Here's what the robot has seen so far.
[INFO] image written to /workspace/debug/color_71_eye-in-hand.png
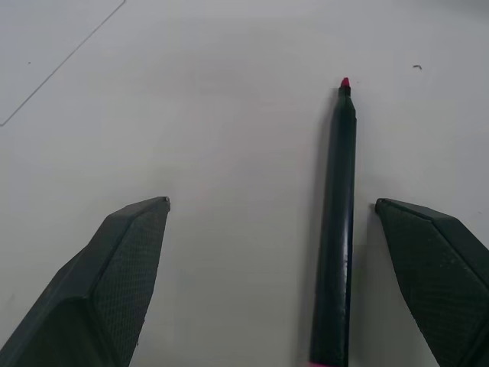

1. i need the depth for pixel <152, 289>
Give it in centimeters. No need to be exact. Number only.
8
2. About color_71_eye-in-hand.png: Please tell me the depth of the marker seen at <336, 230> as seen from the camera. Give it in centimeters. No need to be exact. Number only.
10
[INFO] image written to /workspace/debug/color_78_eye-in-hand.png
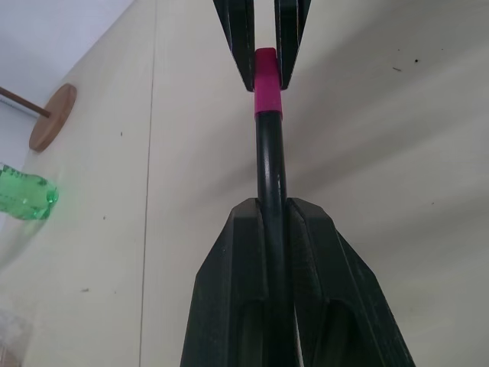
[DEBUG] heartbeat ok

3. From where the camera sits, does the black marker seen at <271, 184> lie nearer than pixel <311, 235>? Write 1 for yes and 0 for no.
0
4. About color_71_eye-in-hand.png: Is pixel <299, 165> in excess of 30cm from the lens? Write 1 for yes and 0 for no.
0
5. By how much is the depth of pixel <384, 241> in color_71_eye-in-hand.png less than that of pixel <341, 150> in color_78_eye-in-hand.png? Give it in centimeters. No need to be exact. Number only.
7
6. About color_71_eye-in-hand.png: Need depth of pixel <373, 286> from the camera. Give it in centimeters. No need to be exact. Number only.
9
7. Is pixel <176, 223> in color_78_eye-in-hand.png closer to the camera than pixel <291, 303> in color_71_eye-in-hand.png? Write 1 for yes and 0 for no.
0
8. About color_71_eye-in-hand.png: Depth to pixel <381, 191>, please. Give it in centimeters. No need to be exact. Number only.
11
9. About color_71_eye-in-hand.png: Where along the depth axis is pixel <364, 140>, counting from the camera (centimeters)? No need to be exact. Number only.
12
